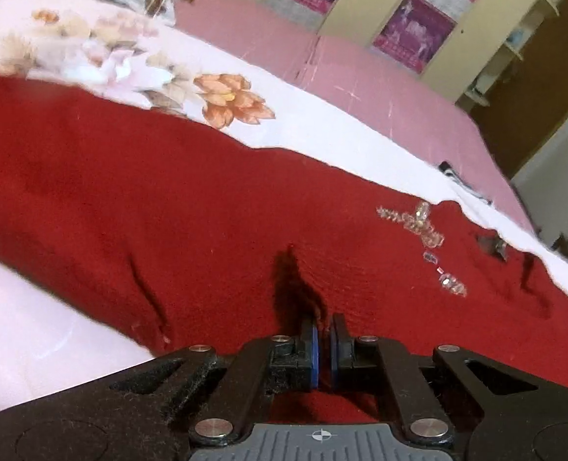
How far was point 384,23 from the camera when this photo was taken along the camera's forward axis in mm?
2049

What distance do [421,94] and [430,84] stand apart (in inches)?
32.36

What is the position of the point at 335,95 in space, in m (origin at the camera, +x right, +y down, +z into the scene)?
(0.146, -0.404, 1.041)

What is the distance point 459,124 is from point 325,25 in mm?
1139

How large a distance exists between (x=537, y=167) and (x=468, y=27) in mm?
1584

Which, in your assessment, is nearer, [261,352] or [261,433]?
[261,433]

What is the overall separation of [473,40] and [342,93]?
1634mm

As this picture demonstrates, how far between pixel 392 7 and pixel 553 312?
7.624 feet

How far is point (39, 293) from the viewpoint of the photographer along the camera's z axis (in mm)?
109

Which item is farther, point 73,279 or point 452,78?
point 452,78

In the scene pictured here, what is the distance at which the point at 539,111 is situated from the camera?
248.2 cm

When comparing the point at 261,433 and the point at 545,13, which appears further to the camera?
the point at 545,13

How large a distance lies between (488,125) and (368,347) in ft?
10.562

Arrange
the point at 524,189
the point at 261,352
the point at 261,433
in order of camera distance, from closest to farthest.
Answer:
the point at 261,433
the point at 261,352
the point at 524,189

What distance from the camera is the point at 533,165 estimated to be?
278.7 centimetres

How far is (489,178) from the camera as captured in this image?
123.8 centimetres

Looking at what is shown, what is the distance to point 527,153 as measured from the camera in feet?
9.033

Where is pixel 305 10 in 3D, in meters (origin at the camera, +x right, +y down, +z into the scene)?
(0.099, -1.421, 2.070)

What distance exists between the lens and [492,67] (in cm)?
236.5

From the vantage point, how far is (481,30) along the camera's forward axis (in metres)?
1.928

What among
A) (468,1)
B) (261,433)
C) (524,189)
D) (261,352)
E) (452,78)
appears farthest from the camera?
(524,189)

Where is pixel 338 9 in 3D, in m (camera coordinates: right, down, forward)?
(0.310, -1.420, 2.034)

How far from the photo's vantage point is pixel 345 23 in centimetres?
209.2
